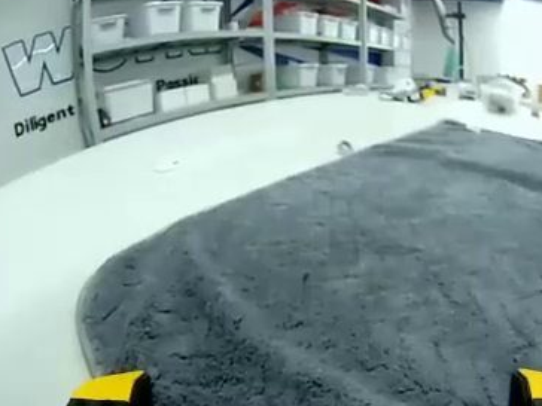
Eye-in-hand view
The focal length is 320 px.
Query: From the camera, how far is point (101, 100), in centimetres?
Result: 201.7
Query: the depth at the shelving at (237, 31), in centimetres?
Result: 227.2
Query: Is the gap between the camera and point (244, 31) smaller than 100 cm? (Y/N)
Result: N
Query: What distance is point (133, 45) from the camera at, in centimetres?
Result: 176.6
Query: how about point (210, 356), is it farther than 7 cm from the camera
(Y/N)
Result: Y
